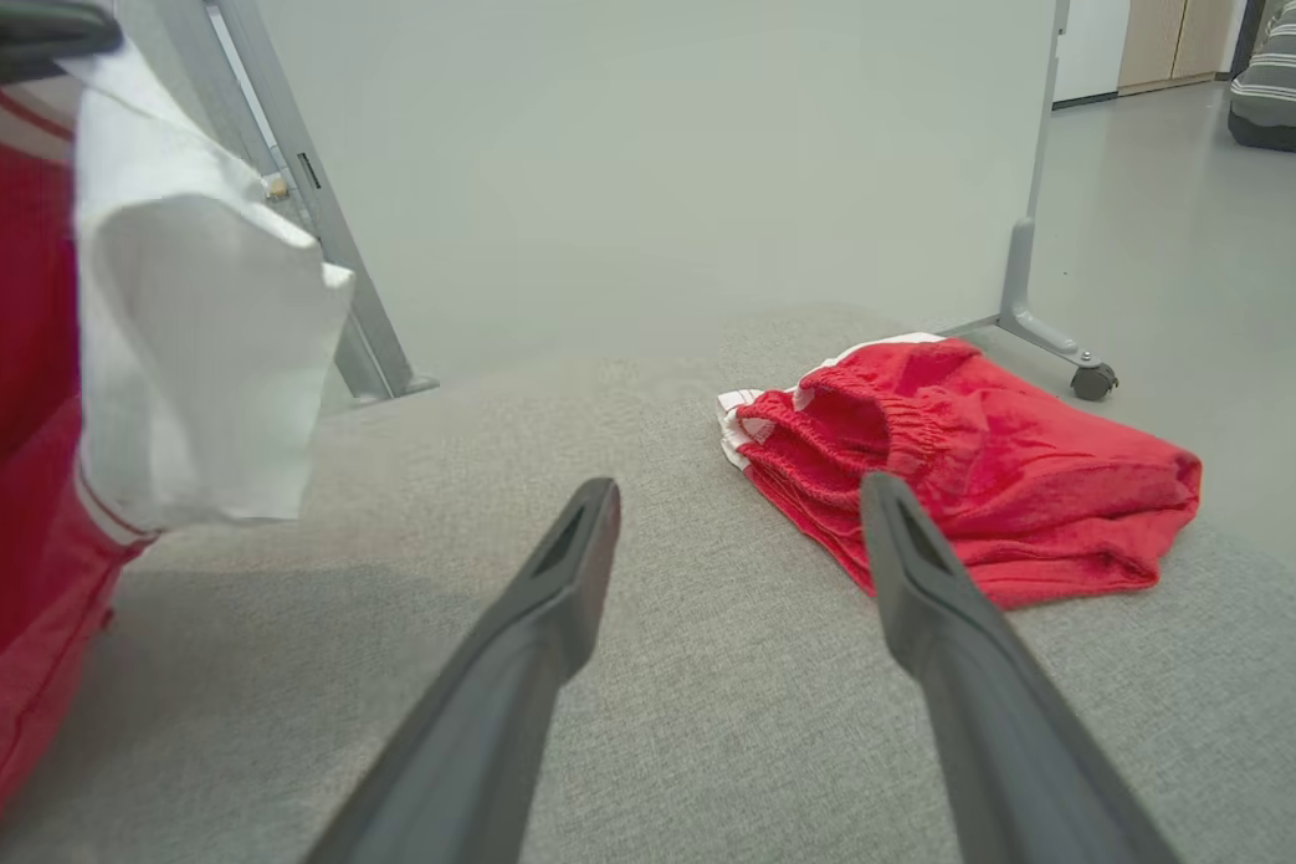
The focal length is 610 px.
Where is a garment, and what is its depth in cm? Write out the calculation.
Position in the image: (1058, 495)
Opposite edges: (763, 391), (1152, 583)
Size in pixels = sqrt((1152 - 763)^2 + (583 - 391)^2) = 434 px
Real size: about 18.0 cm
Distance = focal length * real size / size in pixels = 610 * 18.0 / 434 = 25.3 cm
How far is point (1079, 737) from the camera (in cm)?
6.2
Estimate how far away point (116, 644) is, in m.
0.26
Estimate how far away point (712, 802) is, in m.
0.18
